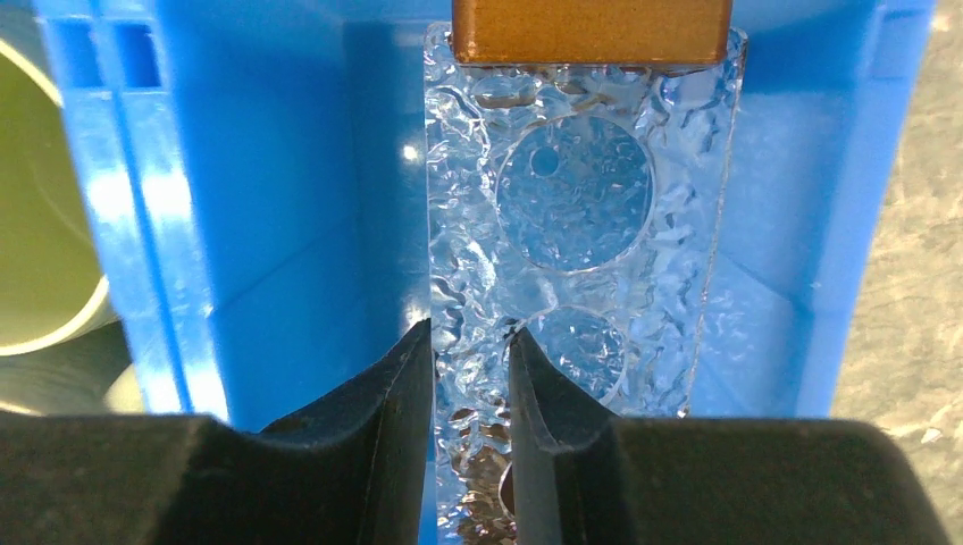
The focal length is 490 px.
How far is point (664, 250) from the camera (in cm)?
13.1
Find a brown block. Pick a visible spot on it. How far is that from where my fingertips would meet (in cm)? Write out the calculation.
Where the fingertips would meet: at (471, 332), depth: about 14.9 cm
Brown block: at (592, 32), depth: about 10.4 cm
Ahead = object depth - fingertip depth = 10.4 - 14.9 = -4.5 cm
Right of the fingertips: about 2.7 cm
Down from the fingertips: about -6.9 cm
Total distance = sqrt(ahead^2 + right^2 + down^2) = sqrt((-4.5)^2 + 2.7^2 + (-6.9)^2) = 8.7 cm
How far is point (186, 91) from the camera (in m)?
0.097
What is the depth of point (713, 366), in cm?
14.9
